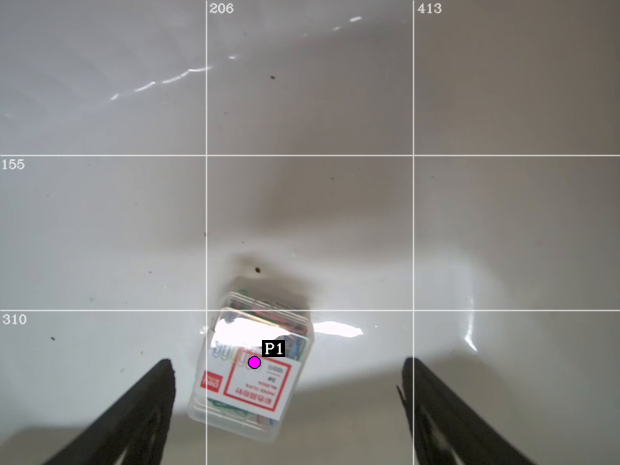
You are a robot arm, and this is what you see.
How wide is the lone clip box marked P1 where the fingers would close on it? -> 0.053 m
